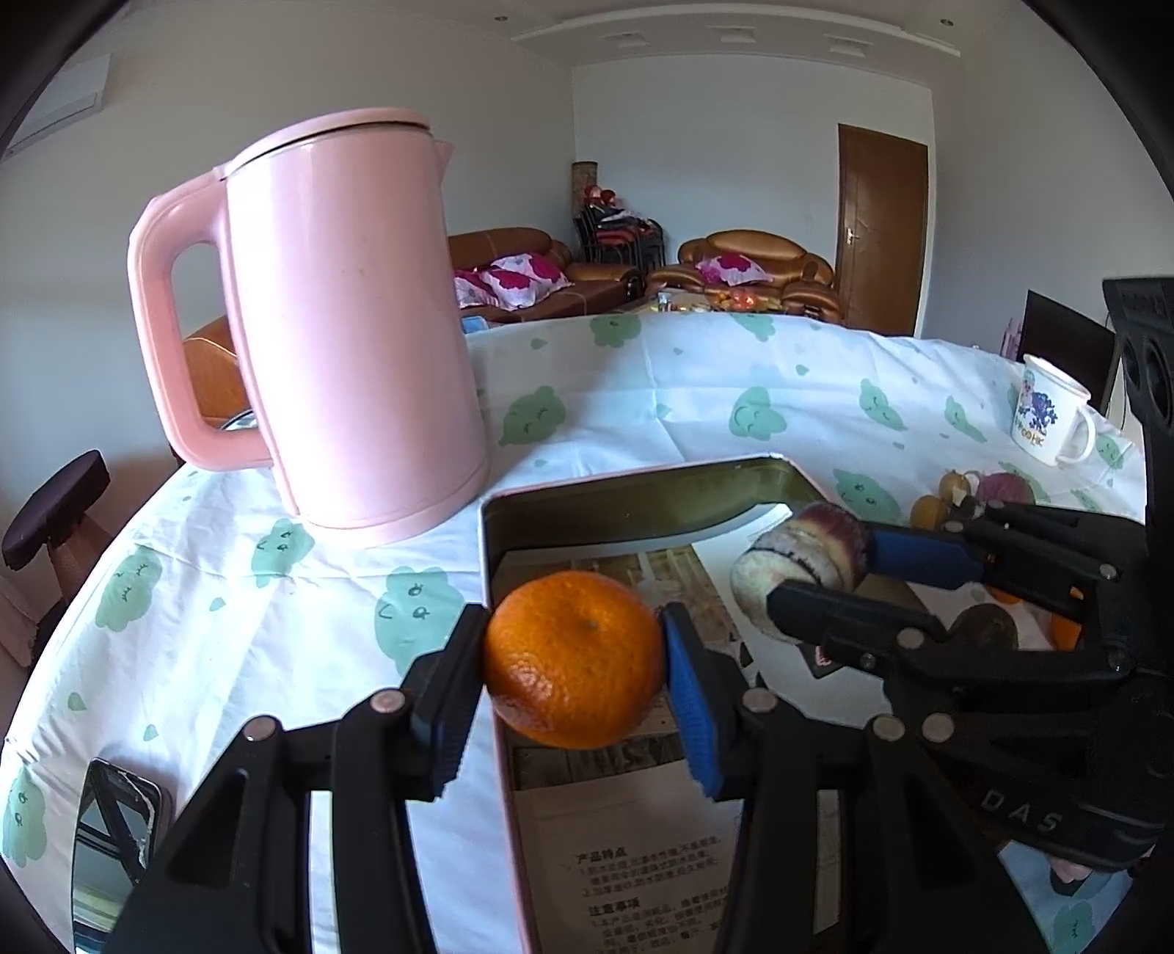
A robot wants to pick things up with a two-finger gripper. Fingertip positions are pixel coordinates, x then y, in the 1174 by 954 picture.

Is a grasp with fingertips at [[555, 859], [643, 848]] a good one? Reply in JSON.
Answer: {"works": false, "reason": "misses"}

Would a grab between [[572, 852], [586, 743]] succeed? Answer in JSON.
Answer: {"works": false, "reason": "misses"}

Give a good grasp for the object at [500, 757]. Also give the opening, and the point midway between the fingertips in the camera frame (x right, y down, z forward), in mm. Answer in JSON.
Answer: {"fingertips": [[475, 794], [558, 793]], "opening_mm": 25, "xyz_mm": [-17, 88, 113]}

